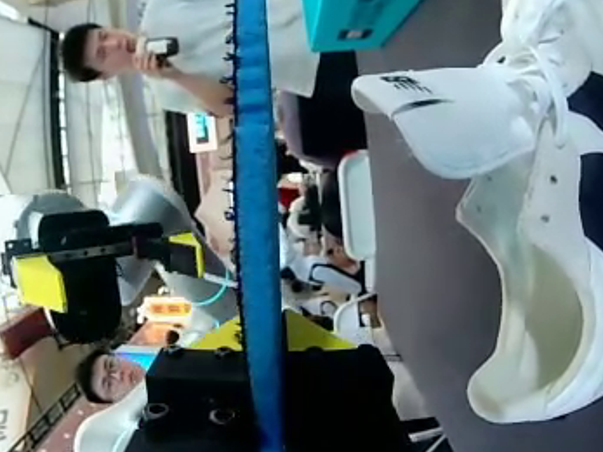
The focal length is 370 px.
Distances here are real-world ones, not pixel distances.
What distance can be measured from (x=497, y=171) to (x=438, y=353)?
453 mm

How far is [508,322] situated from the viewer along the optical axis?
18.7 centimetres

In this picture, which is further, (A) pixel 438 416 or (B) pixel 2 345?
(B) pixel 2 345

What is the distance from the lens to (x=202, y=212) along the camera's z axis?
7605 millimetres

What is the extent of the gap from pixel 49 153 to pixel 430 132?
6930 millimetres

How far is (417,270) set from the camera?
62.0 centimetres

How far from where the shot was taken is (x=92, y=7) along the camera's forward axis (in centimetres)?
475.9

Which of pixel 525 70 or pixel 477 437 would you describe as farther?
pixel 477 437

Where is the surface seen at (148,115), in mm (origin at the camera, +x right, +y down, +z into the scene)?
(-2992, -2119, 6478)

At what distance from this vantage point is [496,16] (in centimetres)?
25.9

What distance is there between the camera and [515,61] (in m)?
0.138

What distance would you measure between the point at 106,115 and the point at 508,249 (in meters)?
7.301

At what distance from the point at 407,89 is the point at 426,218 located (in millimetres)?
455

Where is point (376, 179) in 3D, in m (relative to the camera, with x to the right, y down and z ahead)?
(0.179, -0.107, 0.857)

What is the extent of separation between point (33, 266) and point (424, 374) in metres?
0.630

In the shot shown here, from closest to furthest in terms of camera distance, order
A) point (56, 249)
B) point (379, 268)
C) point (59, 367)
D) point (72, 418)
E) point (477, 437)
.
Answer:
point (56, 249) → point (477, 437) → point (379, 268) → point (72, 418) → point (59, 367)

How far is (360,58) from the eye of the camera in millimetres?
808

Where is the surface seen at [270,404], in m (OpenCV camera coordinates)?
(-0.006, 0.040, 0.075)

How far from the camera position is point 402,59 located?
21.09 inches

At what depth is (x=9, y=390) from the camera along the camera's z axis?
139.39 inches

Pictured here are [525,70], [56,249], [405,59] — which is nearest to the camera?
[525,70]

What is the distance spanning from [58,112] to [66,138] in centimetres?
53.4

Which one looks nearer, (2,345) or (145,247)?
(145,247)
